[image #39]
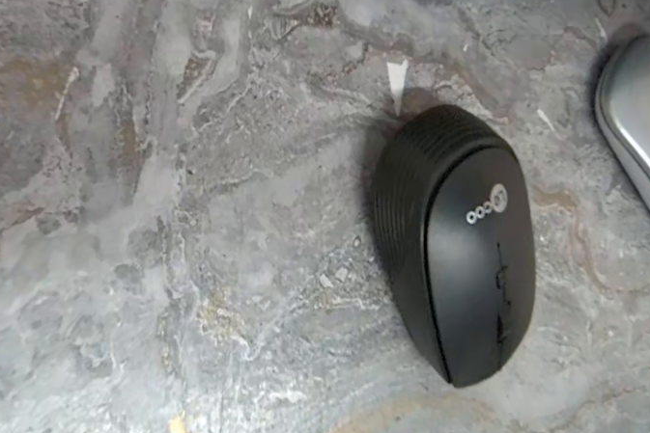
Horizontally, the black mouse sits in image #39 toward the right.
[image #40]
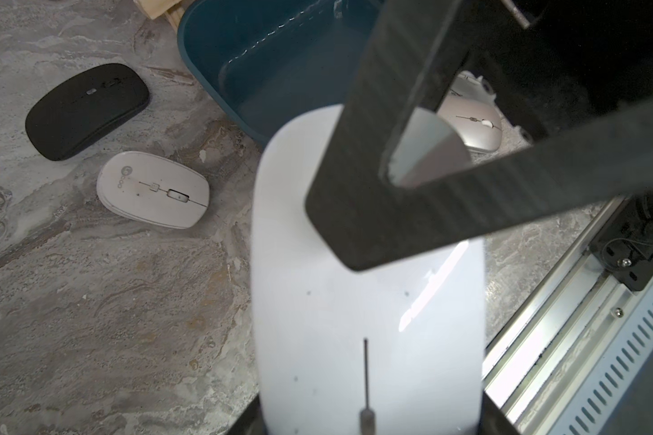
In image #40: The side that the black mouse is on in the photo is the left.
